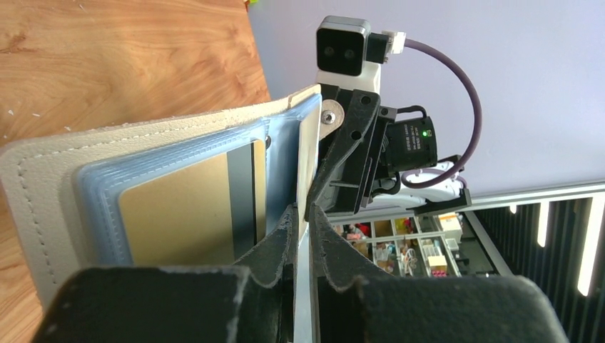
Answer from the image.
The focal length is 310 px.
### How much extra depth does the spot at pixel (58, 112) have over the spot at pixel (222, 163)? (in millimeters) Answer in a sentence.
The additional distance from the camera to the spot at pixel (58, 112), beyond the spot at pixel (222, 163), is 105 millimetres.

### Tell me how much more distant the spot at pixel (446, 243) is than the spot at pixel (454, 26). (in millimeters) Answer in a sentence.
The front-to-back separation from the spot at pixel (454, 26) back to the spot at pixel (446, 243) is 3782 millimetres.

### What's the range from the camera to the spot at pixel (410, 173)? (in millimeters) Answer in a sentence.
The distance from the camera to the spot at pixel (410, 173) is 447 millimetres.

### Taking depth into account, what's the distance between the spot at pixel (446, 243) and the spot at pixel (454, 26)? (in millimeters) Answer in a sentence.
The straight-line distance between the spot at pixel (446, 243) and the spot at pixel (454, 26) is 4337 millimetres.

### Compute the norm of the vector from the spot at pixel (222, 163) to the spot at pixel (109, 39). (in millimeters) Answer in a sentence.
As the crow flies, the spot at pixel (222, 163) to the spot at pixel (109, 39) is 243 millimetres.

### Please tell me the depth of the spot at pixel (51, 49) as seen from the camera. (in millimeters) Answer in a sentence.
The range from the camera to the spot at pixel (51, 49) is 215 millimetres.

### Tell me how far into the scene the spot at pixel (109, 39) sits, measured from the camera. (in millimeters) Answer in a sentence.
The depth of the spot at pixel (109, 39) is 267 millimetres.

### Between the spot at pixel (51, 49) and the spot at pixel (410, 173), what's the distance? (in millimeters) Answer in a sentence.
The estimated distance from the spot at pixel (410, 173) to the spot at pixel (51, 49) is 412 millimetres.

